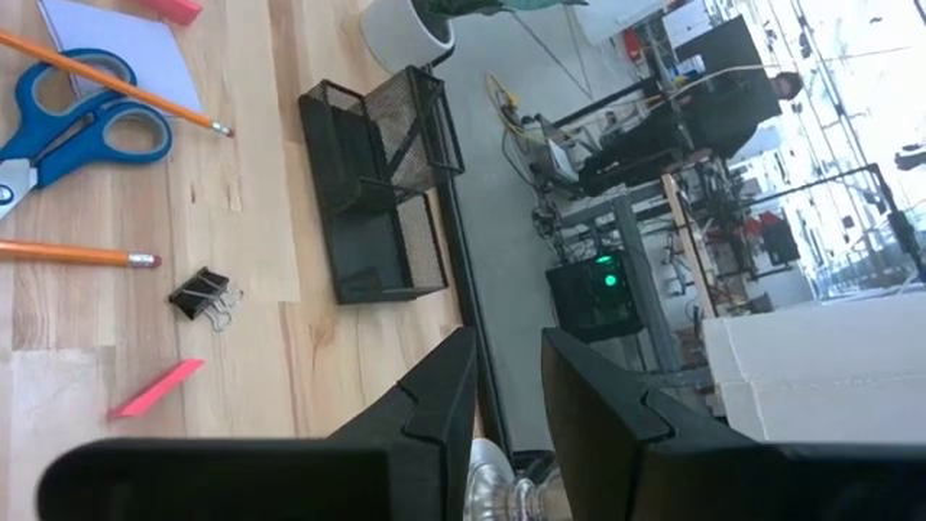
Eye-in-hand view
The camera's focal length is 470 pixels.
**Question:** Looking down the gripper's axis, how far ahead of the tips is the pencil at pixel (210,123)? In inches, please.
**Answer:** 10.4

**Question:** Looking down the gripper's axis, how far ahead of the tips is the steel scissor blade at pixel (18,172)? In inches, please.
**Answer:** 6.0

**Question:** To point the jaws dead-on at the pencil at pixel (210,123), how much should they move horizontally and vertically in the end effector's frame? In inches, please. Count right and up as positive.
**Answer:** (-7.9, 1.2)

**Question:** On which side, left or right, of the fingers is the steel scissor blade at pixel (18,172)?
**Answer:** left

